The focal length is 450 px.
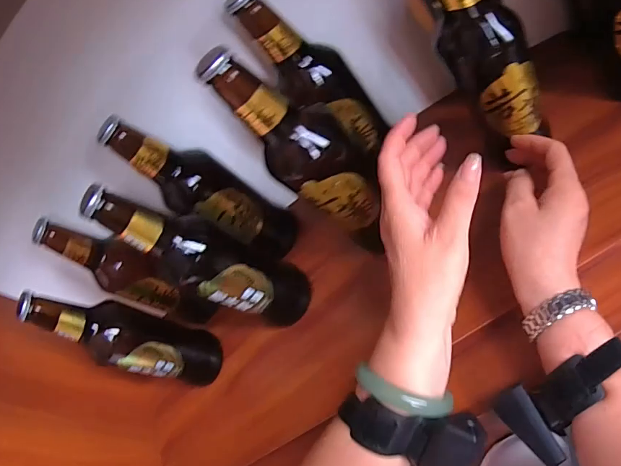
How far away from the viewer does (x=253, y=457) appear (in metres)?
0.454

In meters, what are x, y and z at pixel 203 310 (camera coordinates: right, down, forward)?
(-0.148, 0.098, 0.588)

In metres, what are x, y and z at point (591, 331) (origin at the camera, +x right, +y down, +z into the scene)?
(0.185, 0.062, 0.247)

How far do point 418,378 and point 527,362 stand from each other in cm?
12.2

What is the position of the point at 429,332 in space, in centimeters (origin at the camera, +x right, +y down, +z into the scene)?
(7.9, 6.7, 28.4)

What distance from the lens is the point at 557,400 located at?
0.830 ft

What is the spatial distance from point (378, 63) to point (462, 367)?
1.067 feet

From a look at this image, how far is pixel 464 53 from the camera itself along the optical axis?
30.3 centimetres

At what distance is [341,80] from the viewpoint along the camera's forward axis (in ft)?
1.291

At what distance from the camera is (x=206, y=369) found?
515mm

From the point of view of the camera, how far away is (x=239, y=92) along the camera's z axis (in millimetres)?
296

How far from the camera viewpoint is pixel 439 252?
27.9 cm

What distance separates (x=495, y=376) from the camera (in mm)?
346

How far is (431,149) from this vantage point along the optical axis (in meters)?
0.360
